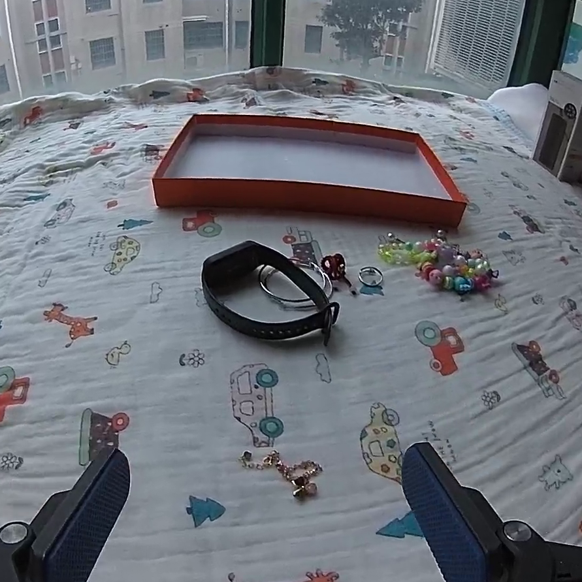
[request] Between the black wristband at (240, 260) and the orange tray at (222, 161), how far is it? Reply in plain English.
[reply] Taking depth into account, the orange tray at (222, 161) and the black wristband at (240, 260) are 8.3 inches apart.
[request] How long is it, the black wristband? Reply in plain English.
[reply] The estimated length of the black wristband is 3.8 inches.
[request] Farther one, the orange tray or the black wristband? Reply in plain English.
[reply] Given the orange tray and the black wristband, the farther one from the lens is the orange tray.
